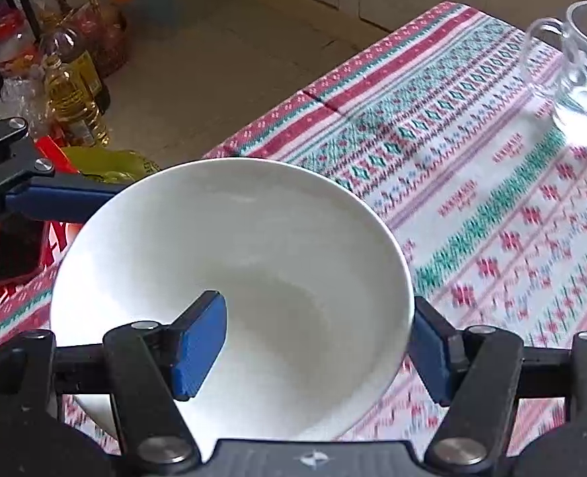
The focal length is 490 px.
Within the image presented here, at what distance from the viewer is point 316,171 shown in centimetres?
36.8

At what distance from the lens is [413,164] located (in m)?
0.36

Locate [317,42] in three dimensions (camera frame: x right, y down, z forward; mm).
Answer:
(69, -574, 1397)

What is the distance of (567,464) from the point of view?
0.169 ft

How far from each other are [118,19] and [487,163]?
4.452 ft

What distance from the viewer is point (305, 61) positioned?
4.443 feet

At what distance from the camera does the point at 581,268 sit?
0.968ft

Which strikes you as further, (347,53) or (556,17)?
(347,53)

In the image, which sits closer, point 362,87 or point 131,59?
point 362,87

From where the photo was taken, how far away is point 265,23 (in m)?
1.49

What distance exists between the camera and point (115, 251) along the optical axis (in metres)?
0.16

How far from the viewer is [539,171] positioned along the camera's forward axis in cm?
34.6

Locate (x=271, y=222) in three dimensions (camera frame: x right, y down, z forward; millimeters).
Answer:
(-7, -5, 168)

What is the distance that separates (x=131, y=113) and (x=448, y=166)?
3.713 ft

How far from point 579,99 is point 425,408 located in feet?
0.84

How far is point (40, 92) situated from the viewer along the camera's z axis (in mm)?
1089

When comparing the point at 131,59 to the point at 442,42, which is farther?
the point at 131,59

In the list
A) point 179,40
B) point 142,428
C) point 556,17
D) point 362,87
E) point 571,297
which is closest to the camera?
point 142,428

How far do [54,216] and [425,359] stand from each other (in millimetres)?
131

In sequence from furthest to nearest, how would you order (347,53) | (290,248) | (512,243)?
(347,53) > (512,243) > (290,248)

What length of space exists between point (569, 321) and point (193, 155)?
103.5 centimetres

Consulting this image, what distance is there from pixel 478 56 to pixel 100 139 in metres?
1.01

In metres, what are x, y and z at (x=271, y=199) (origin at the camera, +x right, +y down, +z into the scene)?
(-0.007, -0.013, 0.166)
